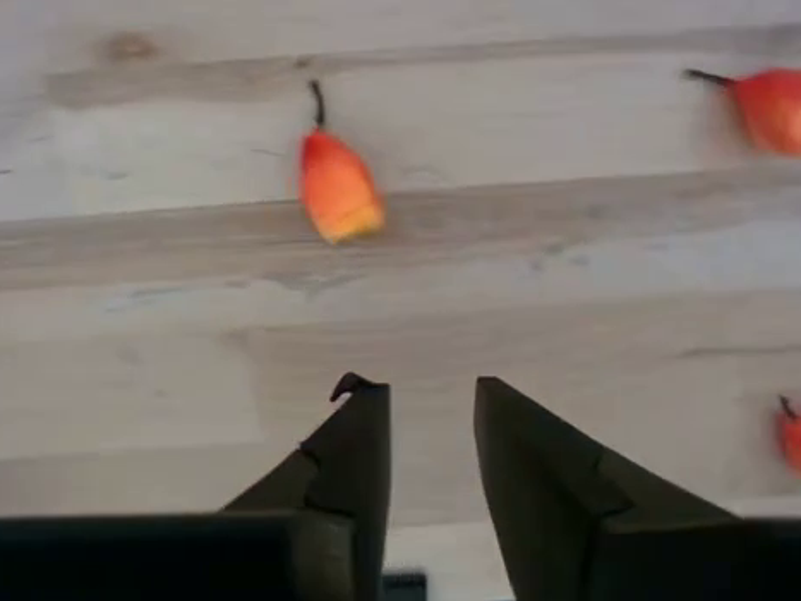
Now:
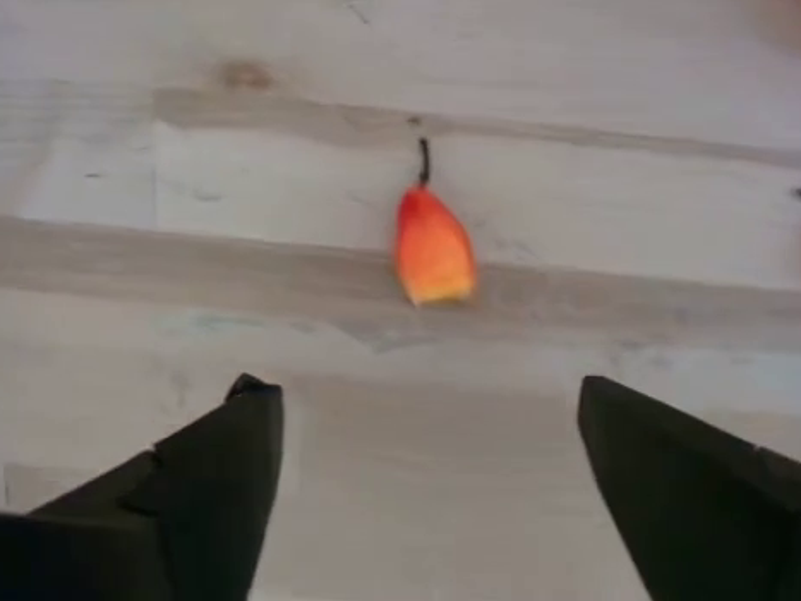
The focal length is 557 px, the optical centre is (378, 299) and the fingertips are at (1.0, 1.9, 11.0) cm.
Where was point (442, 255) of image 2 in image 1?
[346, 192]
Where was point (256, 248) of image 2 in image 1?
[174, 216]
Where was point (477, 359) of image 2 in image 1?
[404, 287]
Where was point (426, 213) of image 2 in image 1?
[325, 154]
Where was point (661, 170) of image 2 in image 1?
[550, 73]
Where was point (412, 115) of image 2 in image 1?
[298, 60]
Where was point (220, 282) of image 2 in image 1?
[147, 255]
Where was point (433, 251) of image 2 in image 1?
[336, 190]
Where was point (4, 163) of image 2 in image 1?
out of view
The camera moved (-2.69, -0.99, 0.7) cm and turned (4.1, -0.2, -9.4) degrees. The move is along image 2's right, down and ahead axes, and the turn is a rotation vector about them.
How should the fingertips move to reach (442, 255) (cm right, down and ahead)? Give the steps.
Same point in image 1: (346, 192)
Lens distortion: small
Without the rotation = (346, 192) rotated by (-4.1, 0.2, 9.4) degrees = (363, 229)
Parallax in x = 363 - 442 = -79 px
Pixels from centre = 363 - 378 = -15 px
Depth = (focal length * move right - pixels from centre * move ahead) / parallax = (557 * (-2.69) - (-15) * 0.7) / (-79) = (-1498.33 - (-10.5)) / (-79) = -1487.83 / (-79) = 18.8 cm
Right of the camera = (x - centre x) * depth / focal length = (442 - 378) * 18.8 / 557 = 2.2 cm
Down from the camera = (y - centre y) * depth / focal length = (255 - 299) * 18.8 / 557 = -1.5 cm
Offset = (right, down, depth) - fingertips = (2.2, -1.5, 18.8) - (1.0, 1.9, 11.0) = (1.2, -3.4, 7.8) cm
Would closing now pinch that exact spot? no
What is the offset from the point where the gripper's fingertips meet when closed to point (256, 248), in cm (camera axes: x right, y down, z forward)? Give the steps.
Same point in image 1: (174, 216)
Lens distortion: small
Without the rotation = (174, 216) rotated by (-4.1, 0.2, 9.4) degrees = (191, 225)
Parallax in x = 191 - 256 = -65 px
Pixels from centre = 191 - 378 = -187 px
Depth = (focal length * move right - pixels from centre * move ahead) / parallax = (557 * (-2.69) - (-187) * 0.7) / (-65) = (-1498.33 - (-130.9)) / (-65) = -1367.43 / (-65) = 21.0 cm
Right of the camera = (x - centre x) * depth / focal length = (256 - 378) * 21.0 / 557 = -4.6 cm
Down from the camera = (y - centre y) * depth / focal length = (248 - 299) * 21.0 / 557 = -1.9 cm
Offset = (right, down, depth) - fingertips = (-4.6, -1.9, 21.0) - (1.0, 1.9, 11.0) = (-5.6, -3.8, 10.0) cm
Would closing now pinch that exact spot? no
